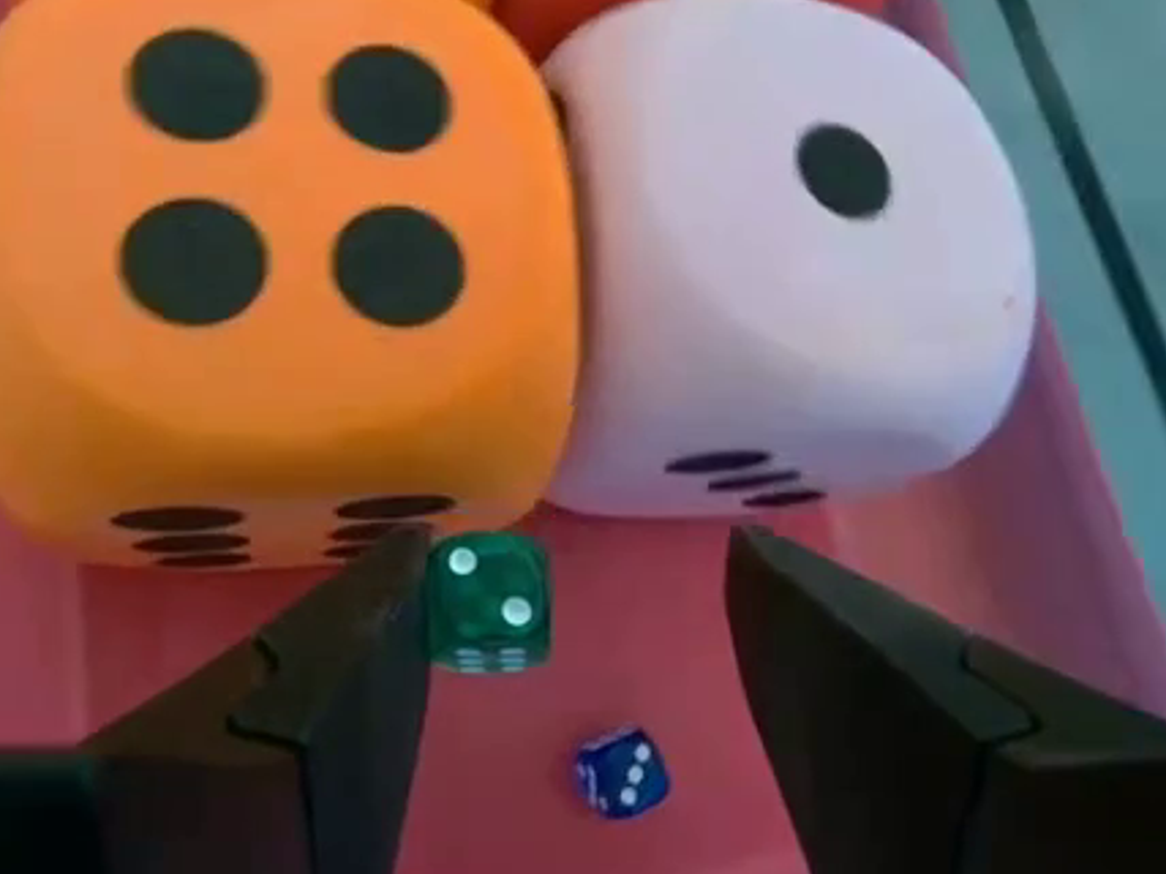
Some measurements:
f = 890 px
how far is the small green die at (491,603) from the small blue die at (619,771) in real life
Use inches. 3.5in
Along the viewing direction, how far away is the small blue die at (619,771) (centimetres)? 17.4cm
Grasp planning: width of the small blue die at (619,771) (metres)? 0.018m
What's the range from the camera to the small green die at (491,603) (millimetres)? 102mm
